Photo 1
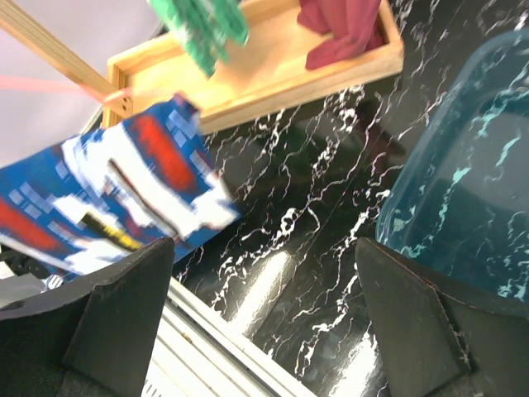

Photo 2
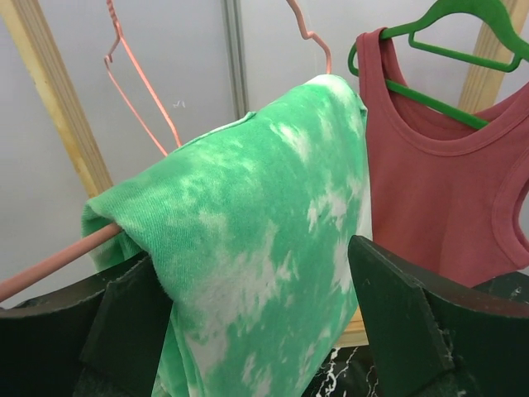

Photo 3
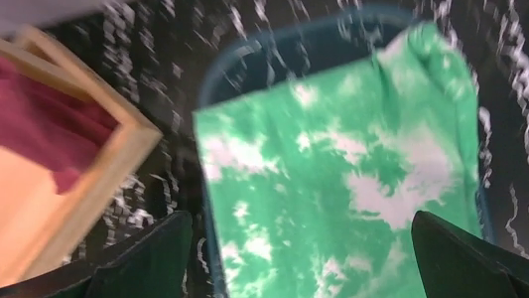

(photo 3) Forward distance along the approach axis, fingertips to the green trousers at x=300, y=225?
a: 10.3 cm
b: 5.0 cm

a

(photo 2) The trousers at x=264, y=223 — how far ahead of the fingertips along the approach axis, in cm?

1.0 cm

